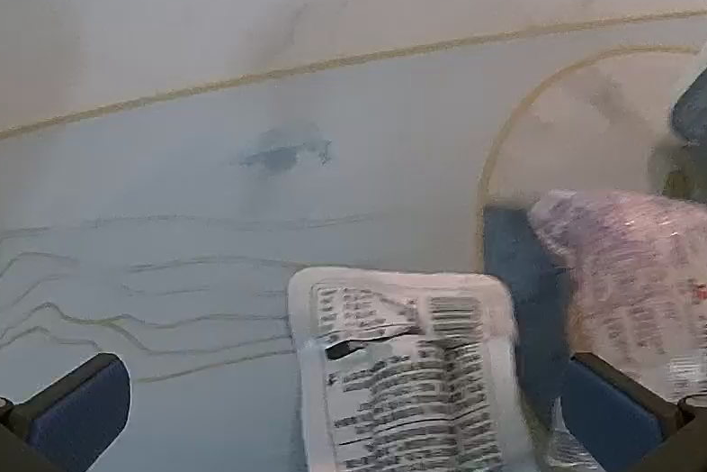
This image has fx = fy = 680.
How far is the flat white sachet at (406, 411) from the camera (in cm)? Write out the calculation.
Real size ≈ 6.4 cm
Edge pixels: (301, 424), (521, 399)
Apparent size = √((521 - 301)² + (424 - 399)²) = 221 px
Distance from the camera = focal length × real size / apparent size = 680 × 6.4 / 221 = 19.7 cm
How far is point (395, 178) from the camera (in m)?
0.25
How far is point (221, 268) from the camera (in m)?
0.23
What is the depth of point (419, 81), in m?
0.28
